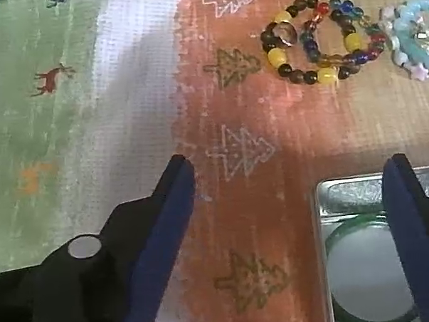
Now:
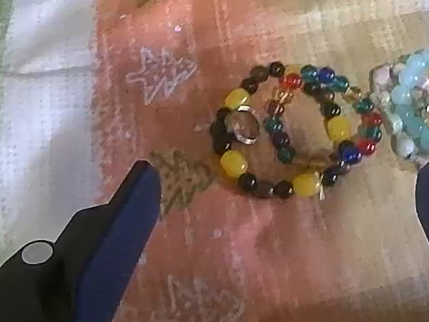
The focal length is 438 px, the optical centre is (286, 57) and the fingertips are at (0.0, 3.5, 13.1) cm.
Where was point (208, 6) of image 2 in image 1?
out of view
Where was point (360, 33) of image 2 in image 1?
out of view
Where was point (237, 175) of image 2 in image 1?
[278, 65]
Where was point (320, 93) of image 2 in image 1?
[342, 18]
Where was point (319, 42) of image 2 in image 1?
out of view
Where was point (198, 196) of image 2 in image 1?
[249, 77]
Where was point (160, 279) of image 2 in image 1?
[216, 126]
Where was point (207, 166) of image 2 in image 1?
[257, 59]
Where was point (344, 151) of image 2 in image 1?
[355, 54]
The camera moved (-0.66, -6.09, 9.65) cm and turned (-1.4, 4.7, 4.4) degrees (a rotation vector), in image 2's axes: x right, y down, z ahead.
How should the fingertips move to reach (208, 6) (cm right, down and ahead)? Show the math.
In image 1: out of view, so can't triangulate
Estimated depth ≈ 27.4 cm
Right of the camera ≈ -5.0 cm
Down from the camera ≈ -3.3 cm
Offset = (right, down, depth) - fingertips = (-5.0, -3.3, 27.4) - (0.0, 3.5, 13.1) = (-5.0, -6.8, 14.3) cm
Is that point where the fingertips would close? no
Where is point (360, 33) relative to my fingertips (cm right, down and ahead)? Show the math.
In image 1: out of view, so can't triangulate
Estimated depth ≈ 26.7 cm
Right of the camera = (x - centre x) · depth / focal length = (360 - 286) · 26.7 / 438 = 4.5 cm
Down from the camera = (y - centre y) · depth / focal length = (33 - 57) · 26.7 / 438 = -1.5 cm
Offset = (right, down, depth) - fingertips = (4.5, -1.5, 26.7) - (0.0, 3.5, 13.1) = (4.5, -5.0, 13.6) cm
Is that point where the fingertips would close? no
